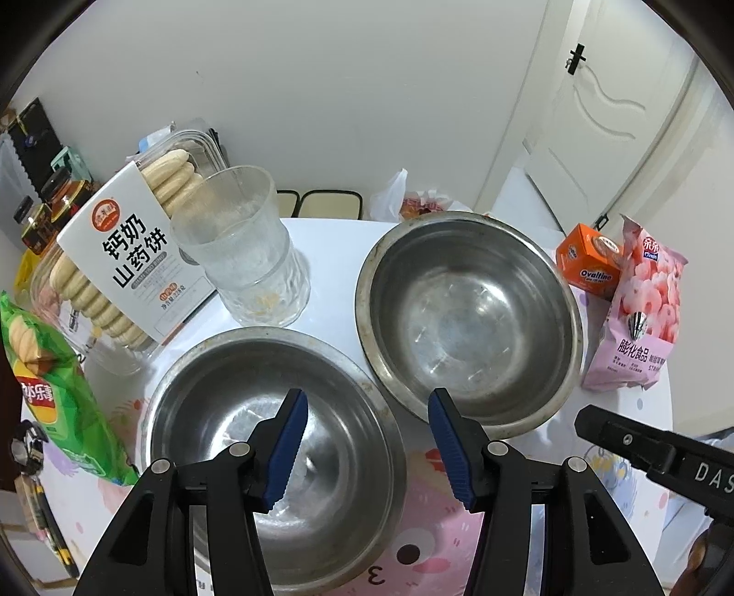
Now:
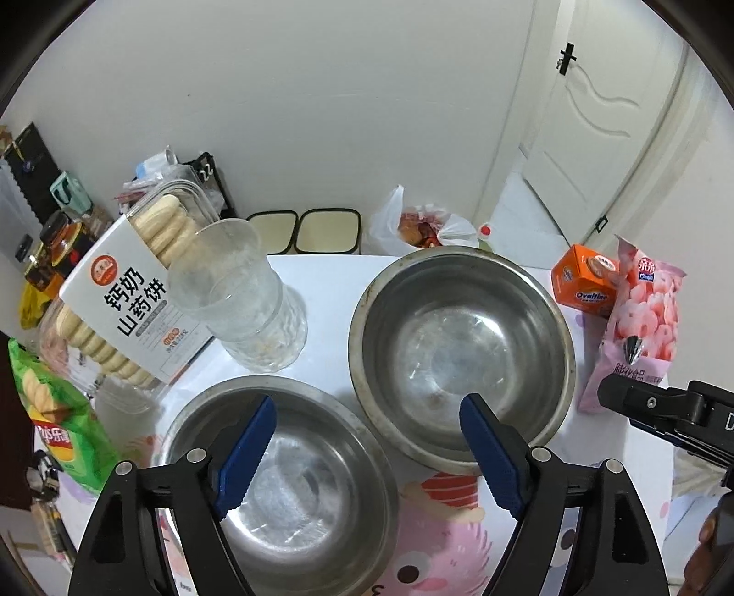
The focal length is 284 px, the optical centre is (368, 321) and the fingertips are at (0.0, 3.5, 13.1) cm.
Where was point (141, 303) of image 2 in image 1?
[140, 253]
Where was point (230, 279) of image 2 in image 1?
[236, 228]
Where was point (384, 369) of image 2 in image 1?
[390, 329]
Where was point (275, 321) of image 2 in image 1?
[280, 271]
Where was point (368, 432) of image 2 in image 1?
[375, 388]
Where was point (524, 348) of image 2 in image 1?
[530, 319]
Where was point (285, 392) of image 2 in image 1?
[286, 345]
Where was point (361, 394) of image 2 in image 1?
[368, 348]
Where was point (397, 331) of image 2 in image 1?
[403, 292]
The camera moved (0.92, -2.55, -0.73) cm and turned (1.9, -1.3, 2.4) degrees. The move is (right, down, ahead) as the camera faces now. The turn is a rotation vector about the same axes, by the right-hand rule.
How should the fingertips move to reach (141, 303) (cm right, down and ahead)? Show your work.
In image 1: (140, 253)
Lens distortion: too large to triangulate
Estimated depth: about 17.6 cm
Right of the camera: about -18.6 cm
Down from the camera: about -1.5 cm
From the fingertips = (right, down, depth) - fingertips = (-18.6, -1.5, 17.6) - (0.0, 3.5, 13.1) = (-18.6, -5.0, 4.5) cm
Between the fingers? no
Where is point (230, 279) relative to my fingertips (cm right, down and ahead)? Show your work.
In image 1: (236, 228)
Lens distortion: too large to triangulate
Estimated depth: about 19.4 cm
Right of the camera: about -10.4 cm
Down from the camera: about -3.2 cm
From the fingertips = (right, down, depth) - fingertips = (-10.4, -3.2, 19.4) - (0.0, 3.5, 13.1) = (-10.4, -6.7, 6.3) cm
Between the fingers? no
